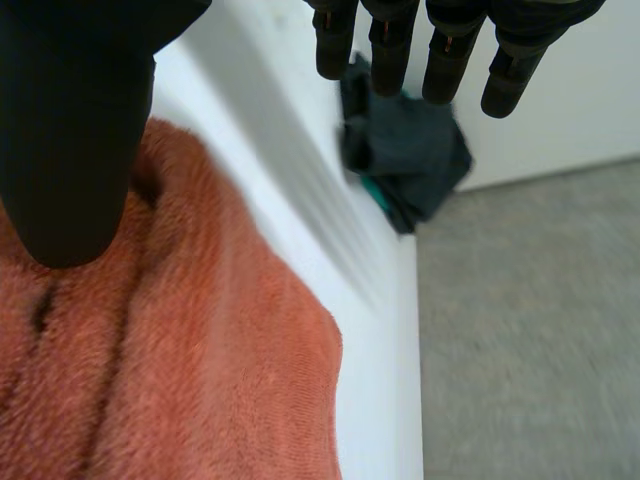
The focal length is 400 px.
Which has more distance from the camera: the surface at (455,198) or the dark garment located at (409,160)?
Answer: the surface at (455,198)
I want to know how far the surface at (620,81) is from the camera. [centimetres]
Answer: 66.1cm
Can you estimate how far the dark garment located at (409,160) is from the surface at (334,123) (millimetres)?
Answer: 100mm
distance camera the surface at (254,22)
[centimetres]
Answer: 32.9cm
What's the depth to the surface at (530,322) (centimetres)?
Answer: 66.8cm
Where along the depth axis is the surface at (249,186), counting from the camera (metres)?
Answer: 0.288m
